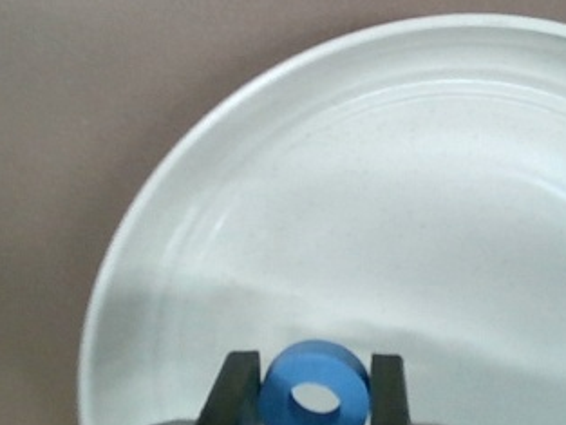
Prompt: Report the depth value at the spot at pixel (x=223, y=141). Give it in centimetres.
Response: 17.7 cm.

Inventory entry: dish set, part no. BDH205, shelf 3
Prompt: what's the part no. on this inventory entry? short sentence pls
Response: The part number is BDH205.

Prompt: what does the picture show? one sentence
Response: A gripper is holding a blue ring over a white plate on a brownish surface.

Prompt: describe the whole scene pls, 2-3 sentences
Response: A plain, round white plate sits on a brownish surface and runs off the right and bottom of the frame. At the bottom edge, two dark gripper fingers hold a blue ring-shaped object over the plate.

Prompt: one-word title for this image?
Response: Plate

